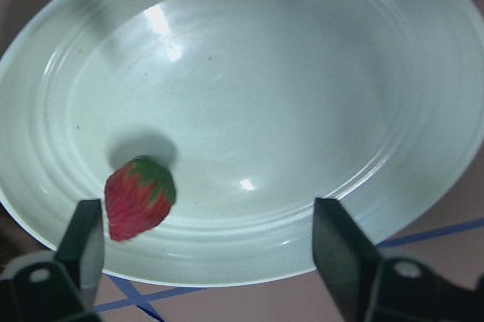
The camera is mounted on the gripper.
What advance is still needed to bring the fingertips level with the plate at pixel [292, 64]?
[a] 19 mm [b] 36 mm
[b]
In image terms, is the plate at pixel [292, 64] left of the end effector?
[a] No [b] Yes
[a]
